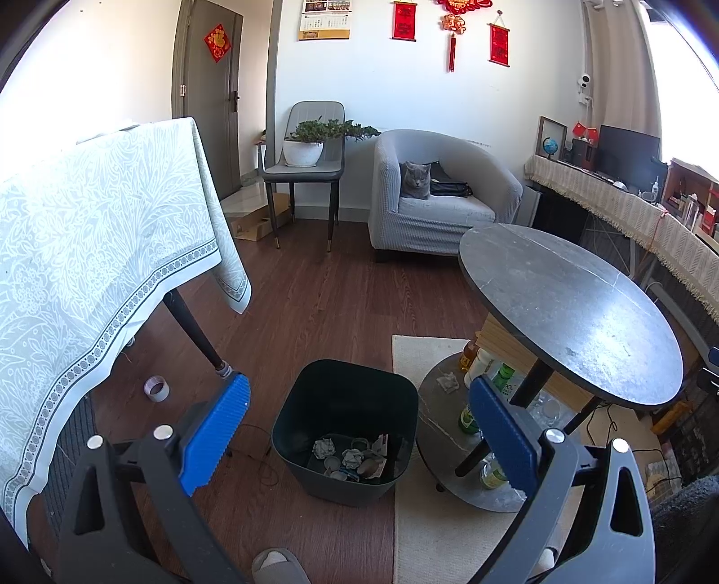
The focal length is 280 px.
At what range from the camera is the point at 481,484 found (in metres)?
0.432

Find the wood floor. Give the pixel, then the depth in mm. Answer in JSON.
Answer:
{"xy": [324, 296], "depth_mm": 1159}

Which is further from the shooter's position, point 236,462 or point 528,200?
point 528,200

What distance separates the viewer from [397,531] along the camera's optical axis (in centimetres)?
45.0

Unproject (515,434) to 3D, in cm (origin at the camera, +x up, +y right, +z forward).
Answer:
(-4.6, 5.3, 7.3)

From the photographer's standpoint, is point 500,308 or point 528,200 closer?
point 500,308

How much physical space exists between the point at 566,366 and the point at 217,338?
100.9 cm

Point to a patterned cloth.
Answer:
[90,234]

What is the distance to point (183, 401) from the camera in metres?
0.683

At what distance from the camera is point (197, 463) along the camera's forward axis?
0.066 m

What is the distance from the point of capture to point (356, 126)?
1.328 m

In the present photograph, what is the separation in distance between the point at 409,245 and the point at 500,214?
0.481 metres

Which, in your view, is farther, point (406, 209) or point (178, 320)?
point (406, 209)

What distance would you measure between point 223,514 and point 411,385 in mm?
544

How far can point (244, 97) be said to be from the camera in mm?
2129

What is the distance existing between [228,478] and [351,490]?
37.6 centimetres

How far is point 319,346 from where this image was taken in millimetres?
924

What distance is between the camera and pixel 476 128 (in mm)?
1417

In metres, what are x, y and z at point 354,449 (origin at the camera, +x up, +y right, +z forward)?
(-0.355, -0.006, 0.580)
